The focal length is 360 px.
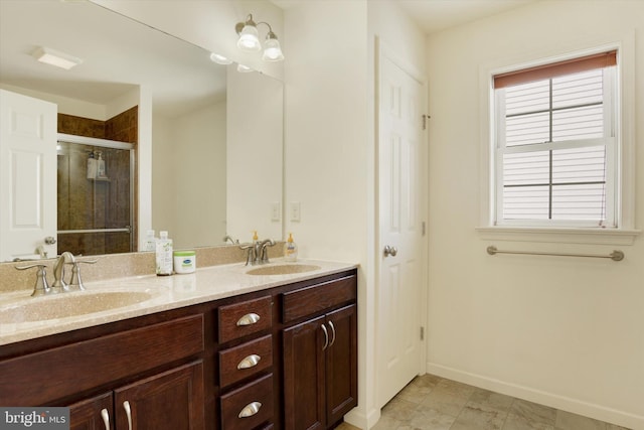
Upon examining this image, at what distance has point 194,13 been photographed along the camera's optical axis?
71.9 inches

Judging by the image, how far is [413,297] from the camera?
8.11 feet

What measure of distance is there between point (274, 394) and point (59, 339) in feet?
2.83

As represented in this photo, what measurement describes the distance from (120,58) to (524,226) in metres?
2.44

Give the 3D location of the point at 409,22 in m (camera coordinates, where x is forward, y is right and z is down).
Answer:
(2.37, 0.58, -1.27)

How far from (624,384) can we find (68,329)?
262cm

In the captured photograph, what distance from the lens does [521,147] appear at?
233 centimetres

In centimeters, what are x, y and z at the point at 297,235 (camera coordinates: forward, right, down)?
(224, -15, 13)

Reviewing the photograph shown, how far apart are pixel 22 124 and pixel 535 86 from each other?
8.86 ft

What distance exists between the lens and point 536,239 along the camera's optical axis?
222 centimetres

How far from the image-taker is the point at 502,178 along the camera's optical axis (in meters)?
2.41

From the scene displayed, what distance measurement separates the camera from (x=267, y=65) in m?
2.21

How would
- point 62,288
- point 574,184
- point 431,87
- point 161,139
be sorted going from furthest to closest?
point 431,87, point 574,184, point 161,139, point 62,288

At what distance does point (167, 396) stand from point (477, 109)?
2.37 meters

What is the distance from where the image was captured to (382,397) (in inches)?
83.9

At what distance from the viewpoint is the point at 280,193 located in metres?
2.29

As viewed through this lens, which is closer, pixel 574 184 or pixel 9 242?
pixel 9 242

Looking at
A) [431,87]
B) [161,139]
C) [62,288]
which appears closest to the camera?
[62,288]

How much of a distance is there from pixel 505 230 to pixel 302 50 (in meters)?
1.72

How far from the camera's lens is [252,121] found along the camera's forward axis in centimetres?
223

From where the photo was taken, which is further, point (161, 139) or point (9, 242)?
point (161, 139)

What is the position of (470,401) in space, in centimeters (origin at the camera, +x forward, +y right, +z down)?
(222, 92, 115)
